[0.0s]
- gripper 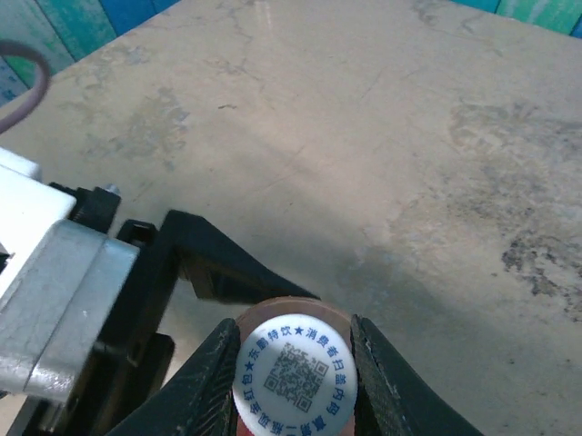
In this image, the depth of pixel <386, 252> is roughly 11.8 inches.
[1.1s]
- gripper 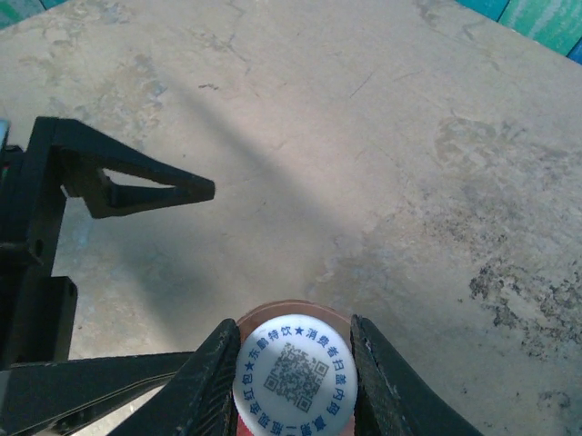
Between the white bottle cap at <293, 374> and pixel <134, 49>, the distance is 17.7 inches.
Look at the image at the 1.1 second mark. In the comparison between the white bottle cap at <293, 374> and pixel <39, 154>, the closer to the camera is the white bottle cap at <293, 374>.
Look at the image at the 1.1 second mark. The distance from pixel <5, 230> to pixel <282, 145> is 9.8 inches.
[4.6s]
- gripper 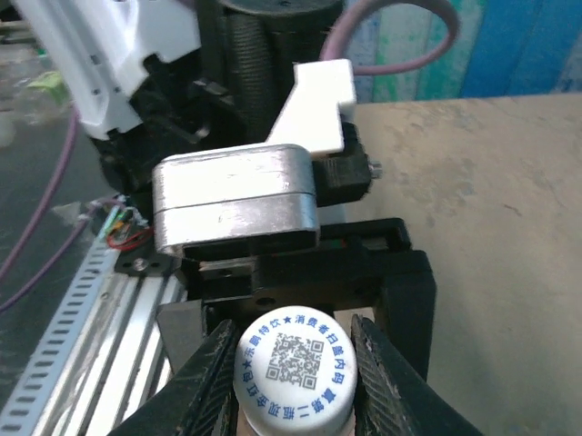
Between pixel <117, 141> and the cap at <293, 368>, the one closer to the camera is the cap at <293, 368>.
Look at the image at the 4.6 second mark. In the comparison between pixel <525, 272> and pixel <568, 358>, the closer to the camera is pixel <568, 358>.
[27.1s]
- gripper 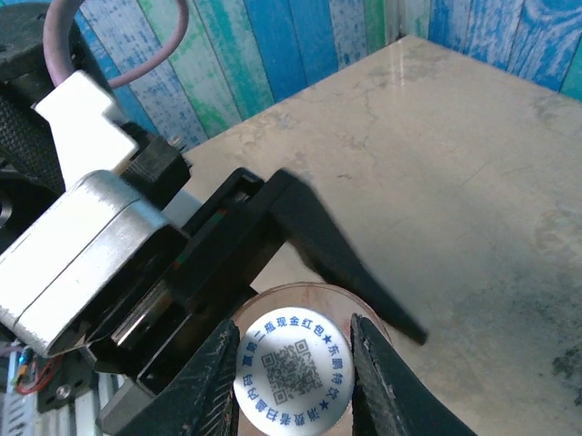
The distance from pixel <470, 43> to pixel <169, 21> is 20.8 inches.
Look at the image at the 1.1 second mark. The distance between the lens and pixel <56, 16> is 17.6 inches.
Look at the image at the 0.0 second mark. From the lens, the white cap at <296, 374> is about 3.2 inches away.
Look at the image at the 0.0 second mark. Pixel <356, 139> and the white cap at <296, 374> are 12.5 inches apart.
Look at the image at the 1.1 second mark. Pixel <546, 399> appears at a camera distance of 9.7 inches.
